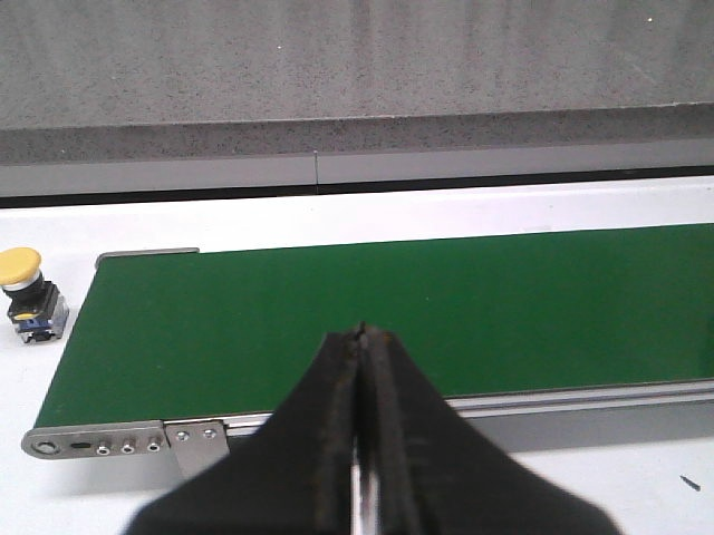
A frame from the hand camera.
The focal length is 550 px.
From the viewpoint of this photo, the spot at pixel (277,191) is 61.2 centimeters away.
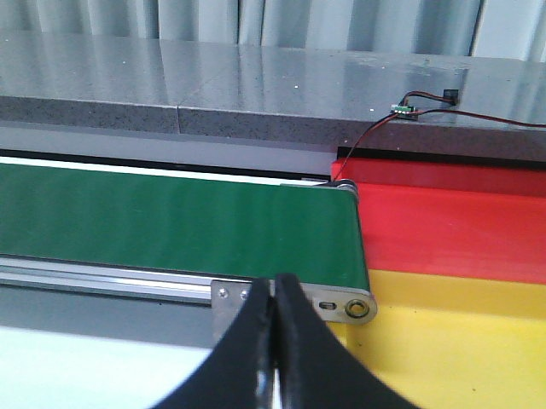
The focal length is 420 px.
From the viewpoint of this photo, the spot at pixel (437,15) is 106.5 centimeters away.
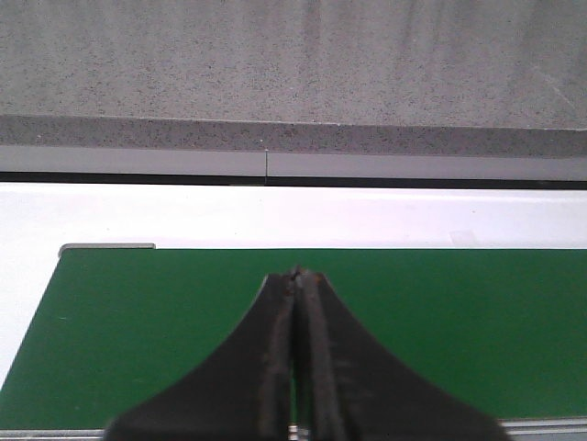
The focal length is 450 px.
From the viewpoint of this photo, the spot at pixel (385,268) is 38.2 centimeters away.
